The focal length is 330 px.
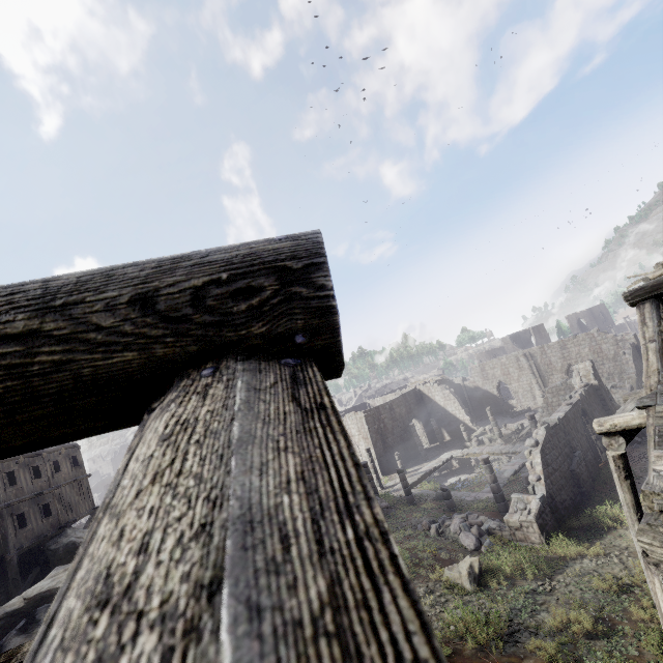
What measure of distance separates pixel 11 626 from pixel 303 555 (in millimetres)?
22406

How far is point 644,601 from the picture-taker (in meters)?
9.00

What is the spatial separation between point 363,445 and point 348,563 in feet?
126

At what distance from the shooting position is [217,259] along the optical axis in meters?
0.82

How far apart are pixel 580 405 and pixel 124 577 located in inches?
1023

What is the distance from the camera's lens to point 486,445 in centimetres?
3253

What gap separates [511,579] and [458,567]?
174cm

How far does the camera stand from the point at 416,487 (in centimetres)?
2856

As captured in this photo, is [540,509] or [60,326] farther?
[540,509]

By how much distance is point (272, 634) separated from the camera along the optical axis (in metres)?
0.26

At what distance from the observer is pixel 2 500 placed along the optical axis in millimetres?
20188

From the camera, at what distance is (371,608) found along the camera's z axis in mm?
293

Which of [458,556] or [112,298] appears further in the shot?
[458,556]

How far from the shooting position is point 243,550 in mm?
323

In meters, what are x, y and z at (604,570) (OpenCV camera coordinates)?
(9.25, 8.09, 11.23)

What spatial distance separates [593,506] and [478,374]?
101ft

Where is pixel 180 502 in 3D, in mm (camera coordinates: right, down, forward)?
(-180, 205, 396)

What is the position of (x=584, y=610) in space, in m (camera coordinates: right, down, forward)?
(7.20, 7.93, 9.42)

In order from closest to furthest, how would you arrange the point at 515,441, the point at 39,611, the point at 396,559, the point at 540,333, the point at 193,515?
the point at 396,559 → the point at 193,515 → the point at 39,611 → the point at 515,441 → the point at 540,333

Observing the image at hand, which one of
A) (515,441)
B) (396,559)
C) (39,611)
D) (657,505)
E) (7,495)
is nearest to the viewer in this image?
(396,559)

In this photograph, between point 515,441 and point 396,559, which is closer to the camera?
point 396,559

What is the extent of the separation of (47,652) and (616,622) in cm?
1366

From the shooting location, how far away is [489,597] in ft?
34.3
